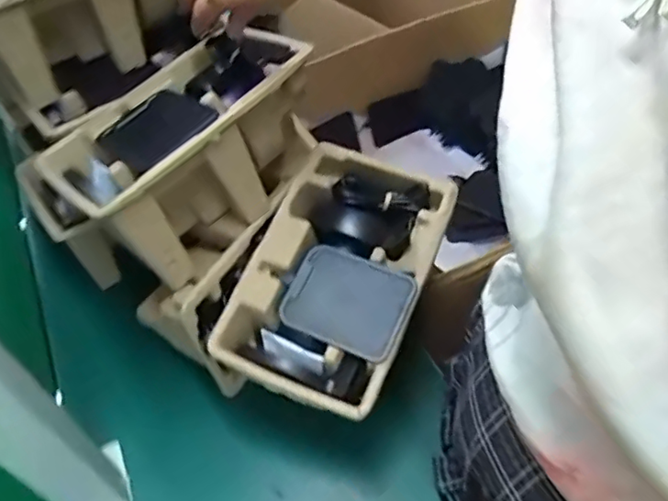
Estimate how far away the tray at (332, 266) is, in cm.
51.6
